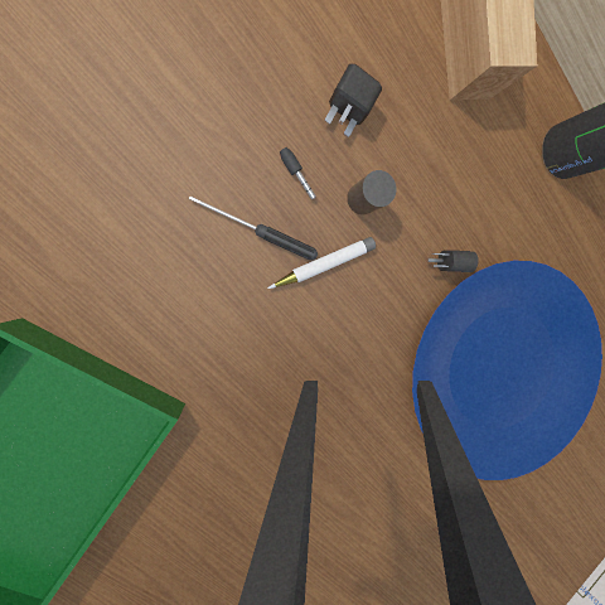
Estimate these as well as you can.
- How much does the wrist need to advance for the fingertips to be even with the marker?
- Roughly 22.0 cm.
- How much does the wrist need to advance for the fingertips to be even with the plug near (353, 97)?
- Roughly 28.0 cm.
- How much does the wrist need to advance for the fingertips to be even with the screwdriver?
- Roughly 22.2 cm.
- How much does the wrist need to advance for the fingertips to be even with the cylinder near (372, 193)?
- Roughly 22.5 cm.
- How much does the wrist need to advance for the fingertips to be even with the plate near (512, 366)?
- Roughly 21.6 cm.
